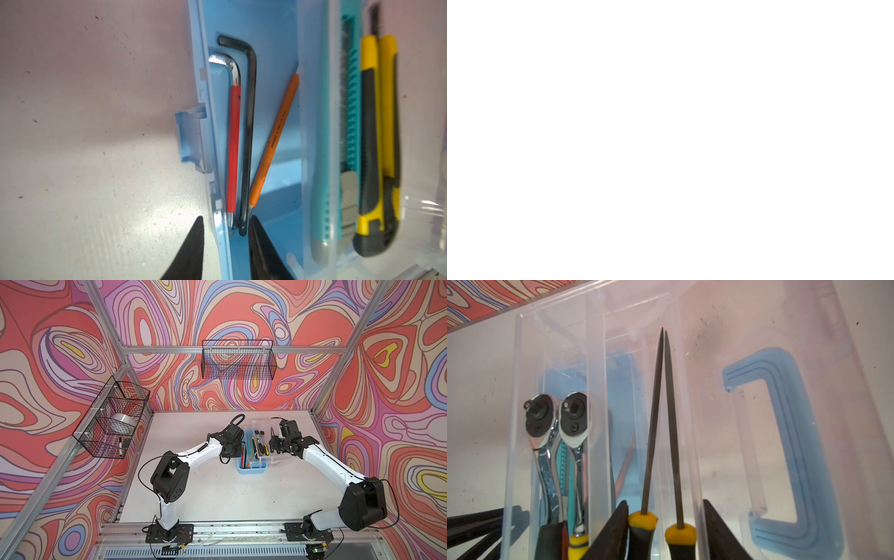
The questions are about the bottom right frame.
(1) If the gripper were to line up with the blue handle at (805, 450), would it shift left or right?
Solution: Right.
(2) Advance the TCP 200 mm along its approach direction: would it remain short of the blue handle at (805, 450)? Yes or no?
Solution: No.
